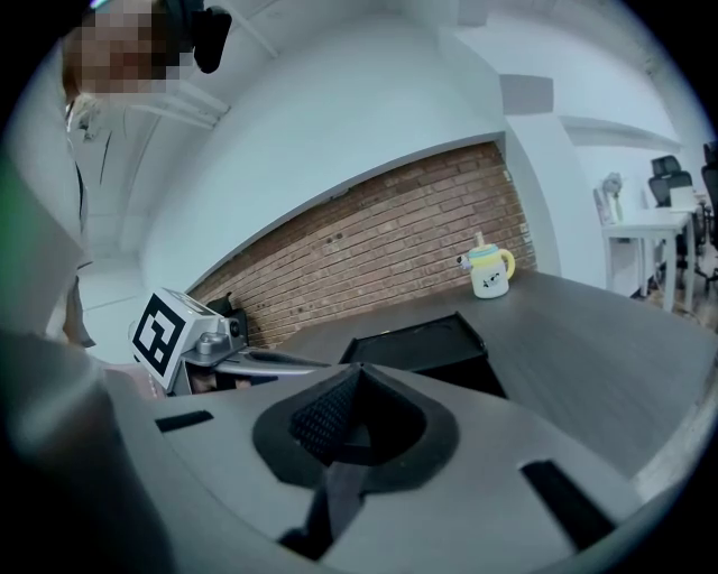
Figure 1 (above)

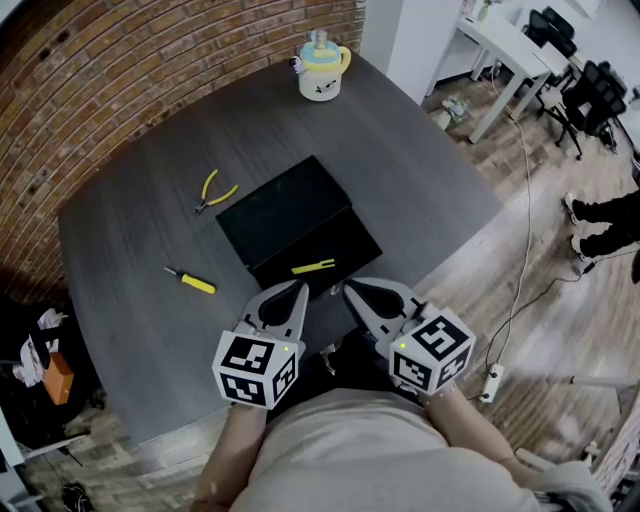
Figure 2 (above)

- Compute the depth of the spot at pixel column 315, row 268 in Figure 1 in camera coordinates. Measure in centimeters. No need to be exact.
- That's 103 cm.
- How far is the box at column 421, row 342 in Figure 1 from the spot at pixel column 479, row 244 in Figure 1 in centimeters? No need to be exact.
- That's roughly 40 cm.
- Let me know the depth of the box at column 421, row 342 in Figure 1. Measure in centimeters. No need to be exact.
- Roughly 29 cm from the viewpoint.
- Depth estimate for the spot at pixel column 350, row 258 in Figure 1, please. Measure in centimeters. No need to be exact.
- 96 cm or so.
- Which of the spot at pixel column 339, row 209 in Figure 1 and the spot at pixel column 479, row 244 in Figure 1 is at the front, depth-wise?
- I'd say the spot at pixel column 479, row 244 in Figure 1.
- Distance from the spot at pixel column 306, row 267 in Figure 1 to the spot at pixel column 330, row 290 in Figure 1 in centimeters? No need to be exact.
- ~22 cm
